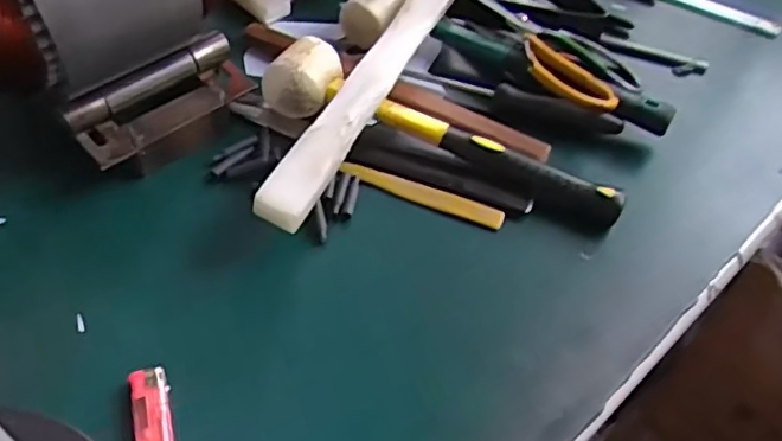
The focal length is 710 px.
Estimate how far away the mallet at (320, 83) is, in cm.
54.1
